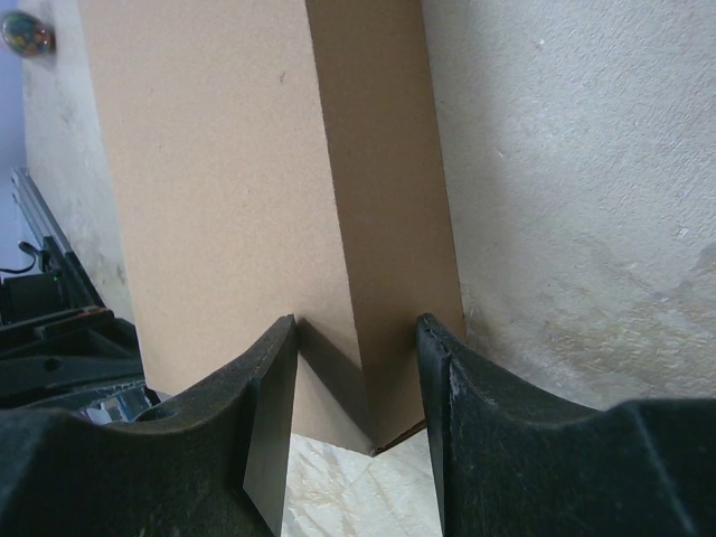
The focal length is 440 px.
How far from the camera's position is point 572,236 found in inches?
5.58

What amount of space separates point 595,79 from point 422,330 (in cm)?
9.1

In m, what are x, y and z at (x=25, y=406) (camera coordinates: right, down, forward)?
(-0.206, 0.080, 0.263)

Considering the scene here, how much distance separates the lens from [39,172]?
640mm

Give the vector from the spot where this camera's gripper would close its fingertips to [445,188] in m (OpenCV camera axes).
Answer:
(0.032, -0.049, 0.020)

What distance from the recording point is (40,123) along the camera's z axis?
596 mm

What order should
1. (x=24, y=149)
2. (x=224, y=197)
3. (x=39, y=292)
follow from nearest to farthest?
(x=224, y=197)
(x=39, y=292)
(x=24, y=149)

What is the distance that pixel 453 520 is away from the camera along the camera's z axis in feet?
0.290

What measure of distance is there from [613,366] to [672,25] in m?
0.099

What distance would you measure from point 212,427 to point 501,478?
4.0cm

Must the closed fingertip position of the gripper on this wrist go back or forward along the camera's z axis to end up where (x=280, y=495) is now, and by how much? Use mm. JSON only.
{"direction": "back", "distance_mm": 59}

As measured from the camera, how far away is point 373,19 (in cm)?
14.4

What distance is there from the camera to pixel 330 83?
128 millimetres

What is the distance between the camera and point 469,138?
6.37 inches

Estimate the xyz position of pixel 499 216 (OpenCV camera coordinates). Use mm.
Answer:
(48, -21, 158)

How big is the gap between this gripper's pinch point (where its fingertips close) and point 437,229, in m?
0.045

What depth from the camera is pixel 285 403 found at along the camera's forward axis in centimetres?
9.7

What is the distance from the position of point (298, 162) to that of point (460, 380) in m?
0.084

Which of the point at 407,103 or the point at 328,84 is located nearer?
the point at 328,84

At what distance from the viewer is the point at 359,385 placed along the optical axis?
13.1 centimetres

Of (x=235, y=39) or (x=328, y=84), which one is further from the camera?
(x=235, y=39)

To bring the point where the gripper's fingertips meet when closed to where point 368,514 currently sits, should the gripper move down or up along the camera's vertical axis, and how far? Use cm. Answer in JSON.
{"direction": "down", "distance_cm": 11.2}

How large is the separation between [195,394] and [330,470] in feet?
0.628

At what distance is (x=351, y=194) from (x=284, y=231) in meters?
0.029

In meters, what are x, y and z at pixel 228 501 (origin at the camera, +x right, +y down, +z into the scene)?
(-0.020, 0.033, 0.064)

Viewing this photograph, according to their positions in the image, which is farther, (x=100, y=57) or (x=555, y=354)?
(x=100, y=57)

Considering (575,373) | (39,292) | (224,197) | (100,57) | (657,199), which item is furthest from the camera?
(39,292)
